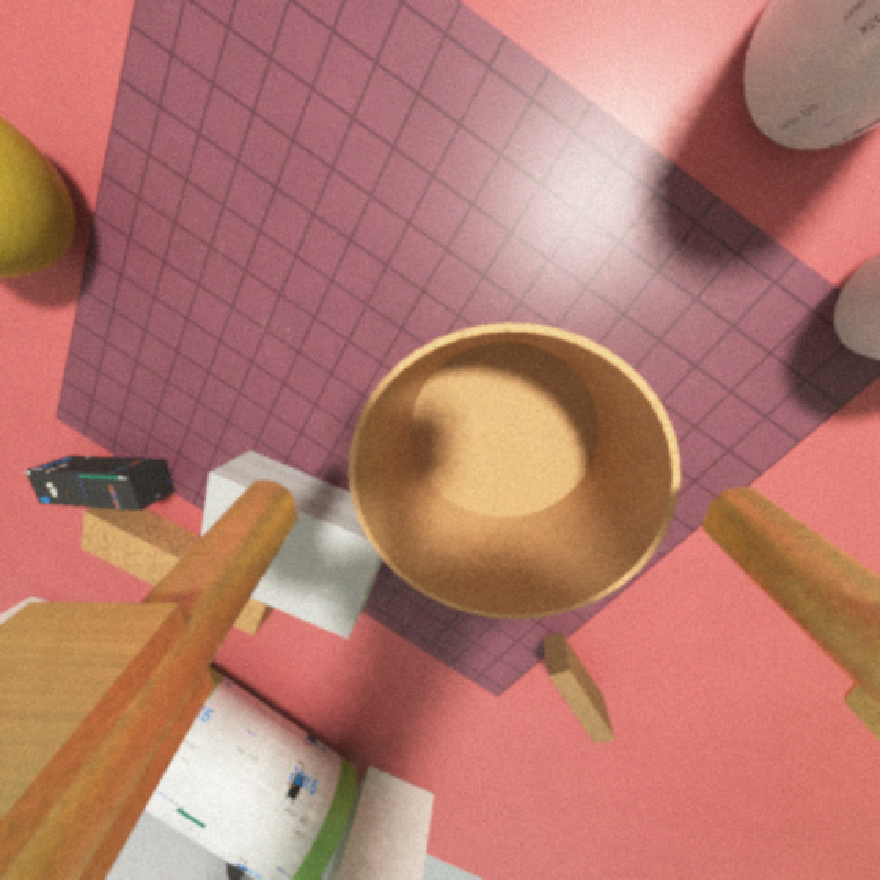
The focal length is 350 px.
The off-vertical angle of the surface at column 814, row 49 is 0 deg.
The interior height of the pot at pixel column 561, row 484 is 2.3 inches.
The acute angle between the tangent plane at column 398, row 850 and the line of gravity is 0 deg.
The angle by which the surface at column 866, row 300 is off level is 82 deg.
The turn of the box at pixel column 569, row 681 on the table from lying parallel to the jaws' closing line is 57 deg.
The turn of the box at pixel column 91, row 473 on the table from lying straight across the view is 1 deg.
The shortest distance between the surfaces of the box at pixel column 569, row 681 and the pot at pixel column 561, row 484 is 3.0 inches.
